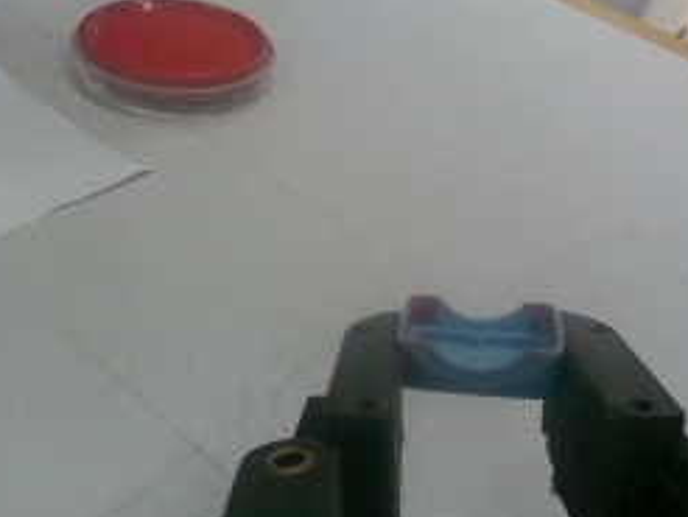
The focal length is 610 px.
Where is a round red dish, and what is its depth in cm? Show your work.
Pixel: (172, 54)
Endpoints: (76, 54), (272, 54)
Size in the image = 272 - 76 = 196 px
Real size ≈ 7.5 cm
Distance from the camera = focal length * real size / size in the image = 610 * 7.5 / 196 = 23.3 cm
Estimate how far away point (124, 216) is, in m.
0.197
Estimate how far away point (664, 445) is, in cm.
6.8
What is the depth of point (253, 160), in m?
0.229
